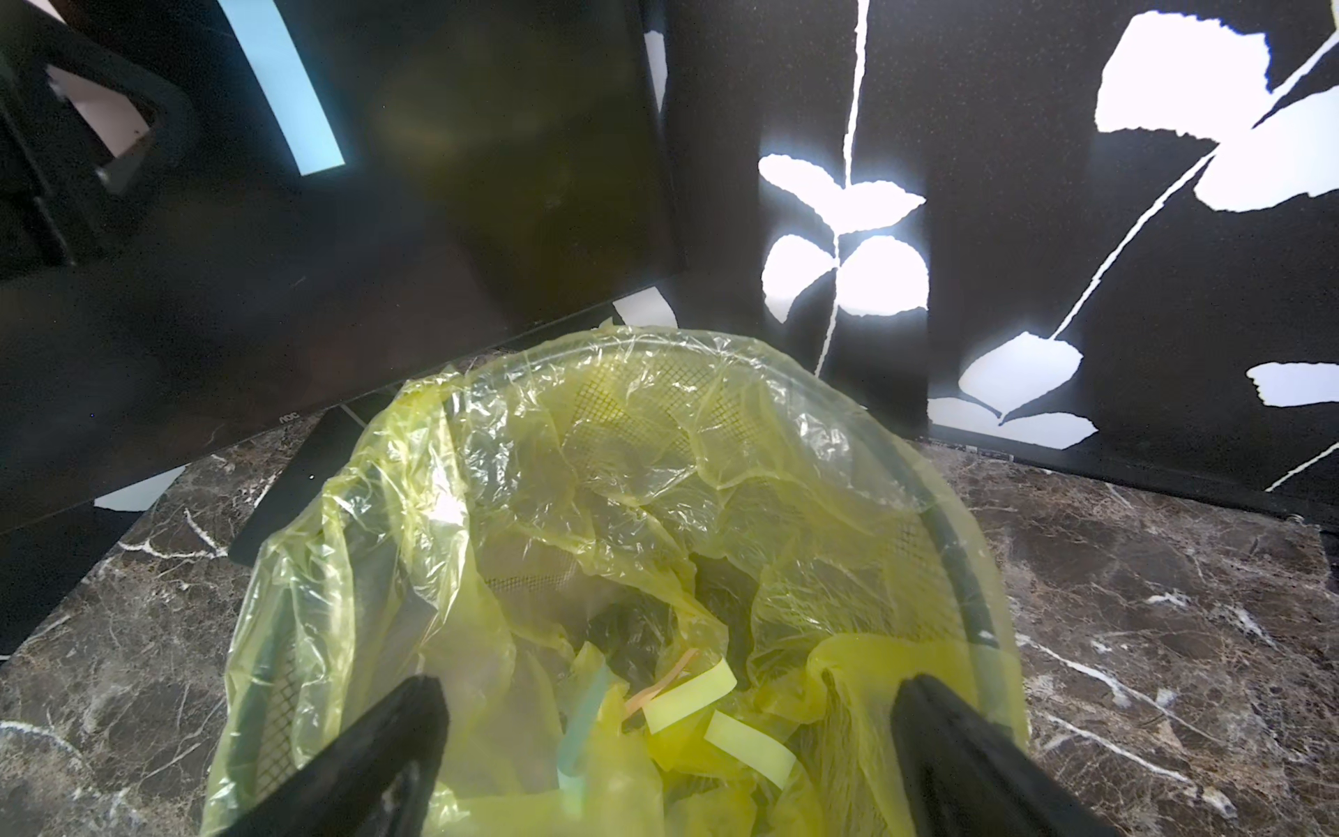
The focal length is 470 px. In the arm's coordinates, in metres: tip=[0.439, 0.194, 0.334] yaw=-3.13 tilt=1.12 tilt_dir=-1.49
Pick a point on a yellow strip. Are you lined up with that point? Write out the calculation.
Yellow strip: at (750, 745)
Where the gripper would land if lowered vertically: (722, 781)
Error right in the image ~ 0.019 m
Error up in the image ~ 0.017 m
Image right, in the arm's axes = (cos(yaw), sin(yaw)) = (cos(-3.13), sin(-3.13)) = (-1.000, -0.012)
Image up, in the arm's axes = (-sin(yaw), cos(yaw)) = (0.012, -1.000)
Move = error right * image right + error up * image up = 0.019 * (-1.000, -0.012) + 0.017 * (0.012, -1.000) = (-0.019, -0.017) m
Goal = tip + move = (0.439, 0.194) + (-0.019, -0.017) = (0.420, 0.177) m
Length of the move = sqrt((-0.019)**2 + (-0.017)**2) = 0.025 m
Lined up (within 0.02 m)? 0.025 >= 0.02, so no
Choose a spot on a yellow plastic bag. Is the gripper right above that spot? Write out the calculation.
Yellow plastic bag: at (611, 507)
Where the gripper would land if lowered vertically: (722, 781)
Error right in the image ~ -0.055 m
Error up in the image ~ 0.123 m
Image right, in the arm's axes = (cos(yaw), sin(yaw)) = (cos(-3.13), sin(-3.13)) = (-1.000, -0.012)
Image up, in the arm's axes = (-sin(yaw), cos(yaw)) = (0.012, -1.000)
Move = error right * image right + error up * image up = -0.055 * (-1.000, -0.012) + 0.123 * (0.012, -1.000) = (0.056, -0.122) m
Goal = tip + move = (0.439, 0.194) + (0.056, -0.122) = (0.495, 0.072) m
Length of the move = sqrt(0.056**2 + (-0.122)**2) = 0.134 m
Lined up (within 0.02 m)? 0.134 >= 0.02, so no
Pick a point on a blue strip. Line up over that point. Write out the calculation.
Blue strip: at (272, 44)
Where the gripper would land if lowered vertically: (722, 781)
Error right in the image ~ -0.158 m
Error up in the image ~ 0.219 m
Image right, in the arm's axes = (cos(yaw), sin(yaw)) = (cos(-3.13), sin(-3.13)) = (-1.000, -0.012)
Image up, in the arm's axes = (-sin(yaw), cos(yaw)) = (0.012, -1.000)
Move = error right * image right + error up * image up = -0.158 * (-1.000, -0.012) + 0.219 * (0.012, -1.000) = (0.161, -0.217) m
Goal = tip + move = (0.439, 0.194) + (0.161, -0.217) = (0.600, -0.023) m
Length of the move = sqrt(0.161**2 + (-0.217)**2) = 0.270 m
Already lined up (within 0.02 m)? 0.270 >= 0.02, so no
